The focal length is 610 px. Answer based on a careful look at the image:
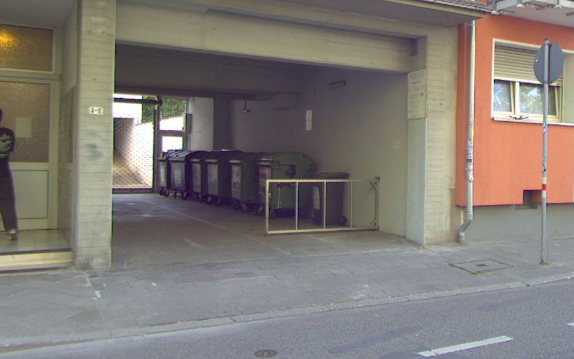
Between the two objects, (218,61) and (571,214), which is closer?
(571,214)

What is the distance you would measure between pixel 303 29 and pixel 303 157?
4354 millimetres

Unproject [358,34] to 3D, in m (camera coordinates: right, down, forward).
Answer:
(1.20, -2.31, 9.93)

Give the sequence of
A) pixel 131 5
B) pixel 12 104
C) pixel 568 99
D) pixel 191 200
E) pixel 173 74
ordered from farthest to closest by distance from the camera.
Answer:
1. pixel 191 200
2. pixel 173 74
3. pixel 568 99
4. pixel 12 104
5. pixel 131 5

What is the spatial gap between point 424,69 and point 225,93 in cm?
778

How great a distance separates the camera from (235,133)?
1883 cm

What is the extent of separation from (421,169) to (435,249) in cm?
131

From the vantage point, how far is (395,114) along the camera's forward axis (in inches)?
427

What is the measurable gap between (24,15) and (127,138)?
76.5 feet

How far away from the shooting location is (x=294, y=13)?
891 cm

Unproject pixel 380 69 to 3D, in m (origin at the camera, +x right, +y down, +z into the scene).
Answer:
(1.79, -1.99, 11.26)

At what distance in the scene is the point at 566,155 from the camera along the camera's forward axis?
11010 millimetres

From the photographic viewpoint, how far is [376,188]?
11.5 metres

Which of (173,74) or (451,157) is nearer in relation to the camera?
(451,157)

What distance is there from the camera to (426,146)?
9901 mm

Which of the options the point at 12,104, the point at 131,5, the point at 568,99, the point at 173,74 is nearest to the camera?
the point at 131,5

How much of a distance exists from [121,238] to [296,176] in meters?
4.72

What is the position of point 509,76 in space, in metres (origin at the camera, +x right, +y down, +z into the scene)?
(4.13, -1.84, 10.84)

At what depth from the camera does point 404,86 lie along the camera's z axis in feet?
33.8

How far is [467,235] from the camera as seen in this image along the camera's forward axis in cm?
1027

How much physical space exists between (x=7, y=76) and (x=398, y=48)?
6.17m

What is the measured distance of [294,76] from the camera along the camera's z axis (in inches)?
572

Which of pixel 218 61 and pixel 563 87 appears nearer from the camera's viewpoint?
pixel 563 87
